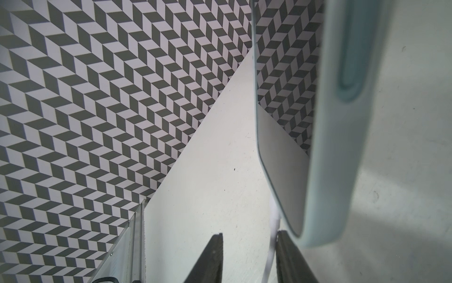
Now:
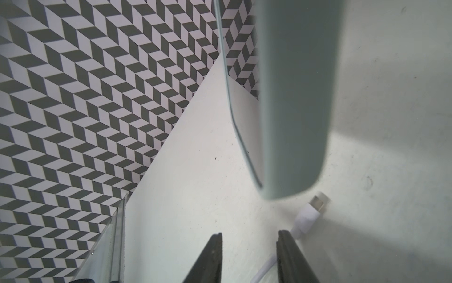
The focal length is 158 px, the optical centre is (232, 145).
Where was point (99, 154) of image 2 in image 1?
[123, 161]
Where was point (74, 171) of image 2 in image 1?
[101, 177]
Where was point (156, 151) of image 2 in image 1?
[173, 159]
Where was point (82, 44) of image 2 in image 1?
[117, 65]
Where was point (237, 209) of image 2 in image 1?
[257, 216]
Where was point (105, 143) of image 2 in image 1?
[128, 151]
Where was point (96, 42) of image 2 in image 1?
[128, 63]
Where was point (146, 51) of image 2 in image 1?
[169, 70]
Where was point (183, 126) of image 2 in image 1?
[200, 137]
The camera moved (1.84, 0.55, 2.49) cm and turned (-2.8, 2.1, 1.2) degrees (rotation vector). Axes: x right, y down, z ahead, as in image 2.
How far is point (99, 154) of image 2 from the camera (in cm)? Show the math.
In image 1: (123, 161)
Lens distortion: small
With the camera's turn undone = (123, 161) rotated by (2.8, -2.1, -1.2) degrees = (115, 156)
Disparity in x = 115 - 99 = 16 px
Pixels from centre = 115 - 232 = -117 px
Depth = (focal length * move right - pixels from centre * move ahead) / disparity = (158 * 1.84 - (-117) * 2.49) / 16 = (290.72 - (-291.33)) / 16 = 582.05 / 16 = 36.4 cm
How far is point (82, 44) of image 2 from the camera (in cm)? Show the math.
In image 1: (117, 65)
Lens distortion: small, but non-square pixels can throw off triangulation
Estimated depth ≈ 29.0 cm
